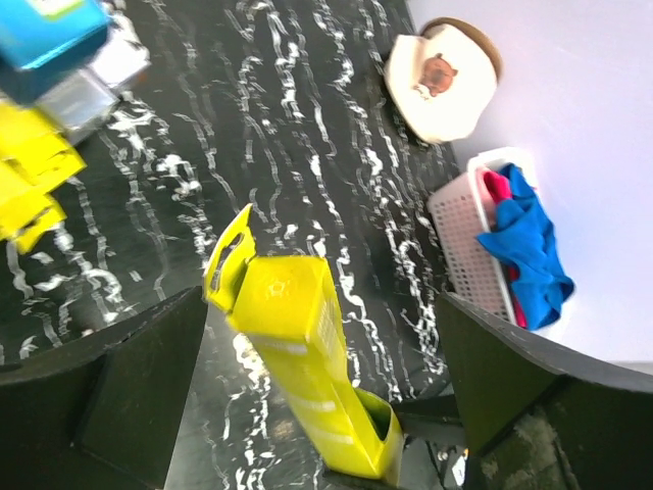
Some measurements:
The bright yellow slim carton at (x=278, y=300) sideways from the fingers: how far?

left 1.5 cm

